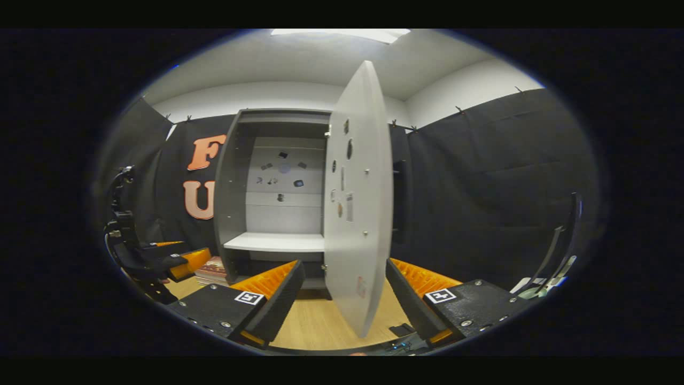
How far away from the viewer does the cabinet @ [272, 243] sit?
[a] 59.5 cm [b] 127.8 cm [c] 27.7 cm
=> [c]
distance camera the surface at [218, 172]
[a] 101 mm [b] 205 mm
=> [b]
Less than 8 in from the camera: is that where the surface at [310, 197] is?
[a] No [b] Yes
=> [a]
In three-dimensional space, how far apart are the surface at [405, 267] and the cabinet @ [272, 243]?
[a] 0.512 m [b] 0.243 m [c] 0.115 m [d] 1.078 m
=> [b]
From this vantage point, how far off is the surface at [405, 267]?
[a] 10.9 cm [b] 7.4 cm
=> [a]
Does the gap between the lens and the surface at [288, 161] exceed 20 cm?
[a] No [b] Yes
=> [b]
